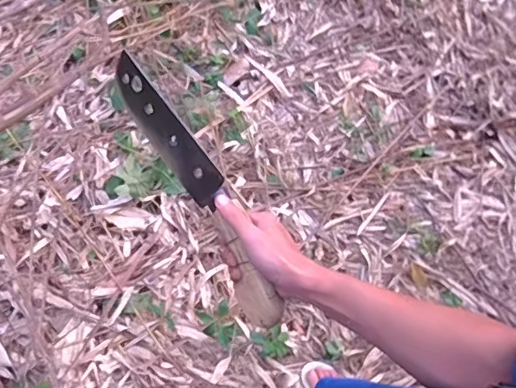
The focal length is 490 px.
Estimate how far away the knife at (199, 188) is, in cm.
59.7
